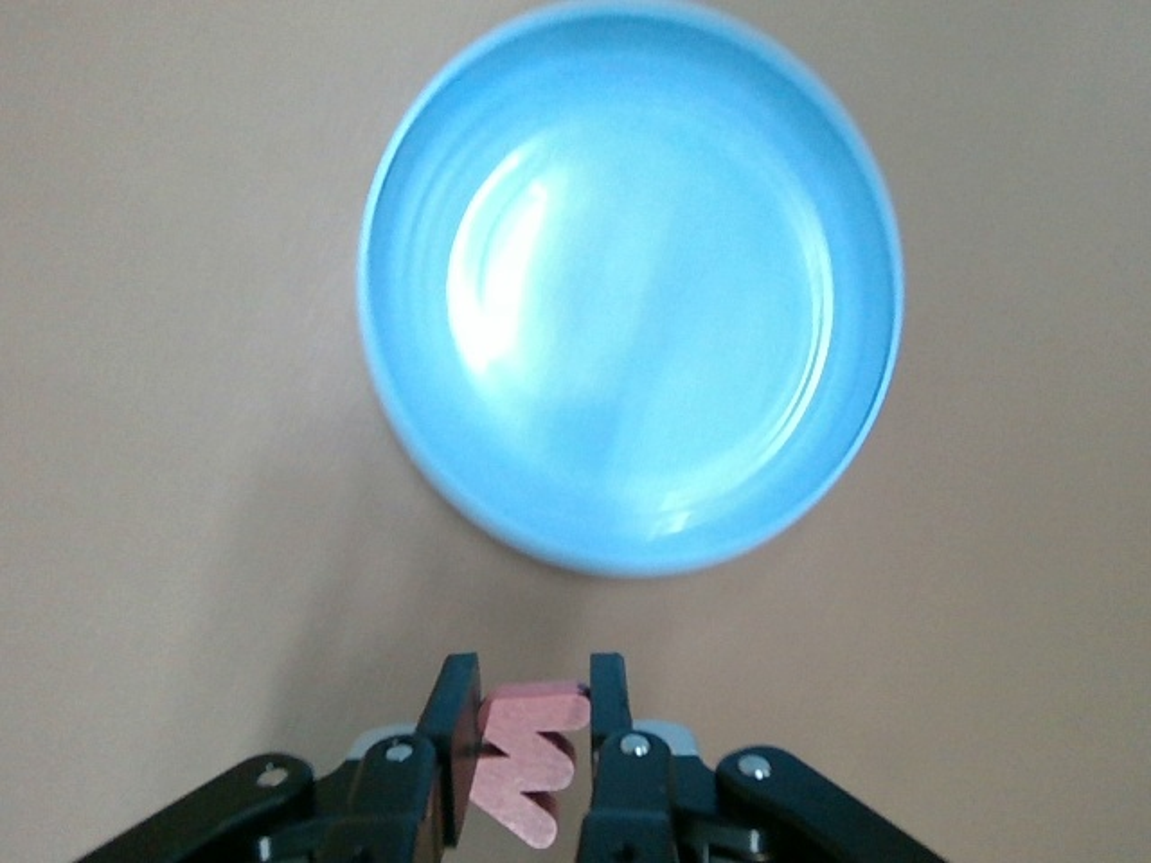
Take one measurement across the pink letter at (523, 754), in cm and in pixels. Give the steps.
Real size ≈ 3.4 cm
Endpoints: (503, 824), (545, 681)
Size in pixels = √((545 − 503)² + (824 − 681)²) = 149 px
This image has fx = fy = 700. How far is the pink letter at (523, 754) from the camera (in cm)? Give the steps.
Depth = focal length × real size / size in pixels = 700 × 3.4 / 149 = 16.0 cm
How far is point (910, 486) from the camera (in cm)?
29.7
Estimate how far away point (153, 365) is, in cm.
23.5
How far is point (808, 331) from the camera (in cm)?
27.8
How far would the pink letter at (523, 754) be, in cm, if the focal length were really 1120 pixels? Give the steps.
Depth = focal length × real size / size in pixels = 1120 × 3.4 / 149 = 25.6 cm
